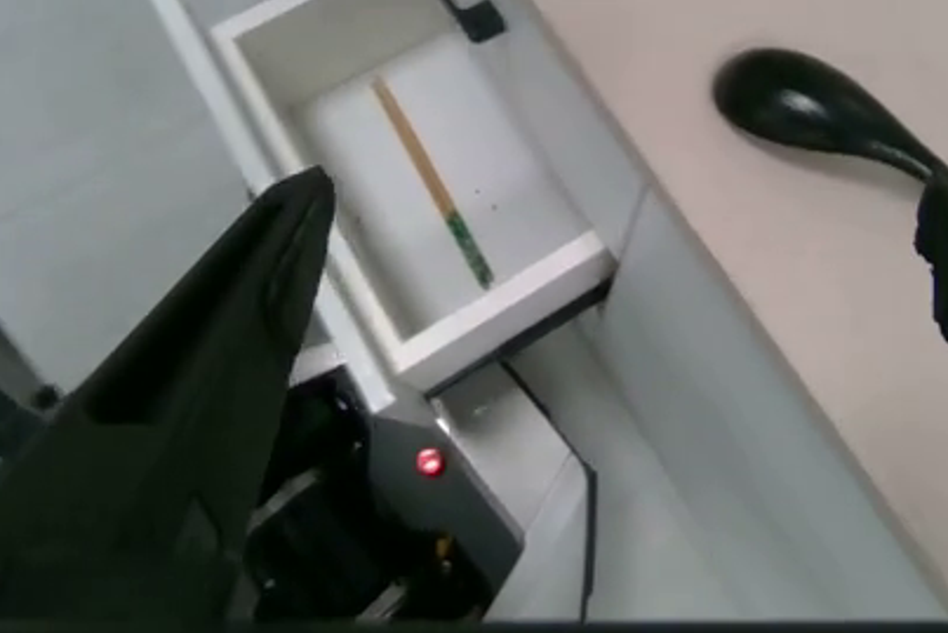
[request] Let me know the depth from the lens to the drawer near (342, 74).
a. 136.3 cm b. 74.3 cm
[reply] b
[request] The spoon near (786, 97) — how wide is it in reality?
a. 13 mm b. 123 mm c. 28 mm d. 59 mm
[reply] c
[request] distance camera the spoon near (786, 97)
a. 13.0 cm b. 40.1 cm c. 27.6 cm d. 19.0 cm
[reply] c
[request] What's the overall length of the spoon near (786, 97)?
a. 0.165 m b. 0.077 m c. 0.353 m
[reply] b
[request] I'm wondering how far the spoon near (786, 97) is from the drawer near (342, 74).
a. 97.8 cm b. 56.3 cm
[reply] b
